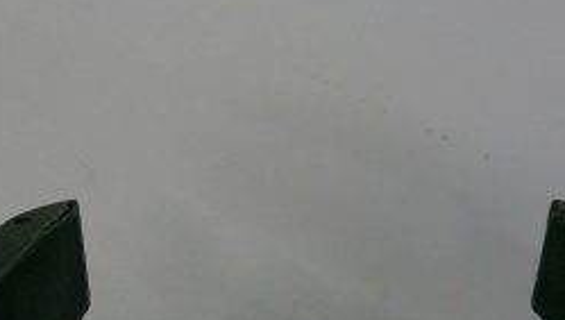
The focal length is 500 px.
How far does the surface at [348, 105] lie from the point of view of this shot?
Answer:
About 17.8 cm
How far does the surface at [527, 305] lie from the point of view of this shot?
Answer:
About 13.4 cm
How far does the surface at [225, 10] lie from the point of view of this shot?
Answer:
About 21.0 cm
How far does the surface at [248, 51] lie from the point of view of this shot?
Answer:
About 19.4 cm
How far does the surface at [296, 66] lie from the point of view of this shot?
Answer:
About 19.0 cm
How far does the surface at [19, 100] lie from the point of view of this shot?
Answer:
About 17.4 cm
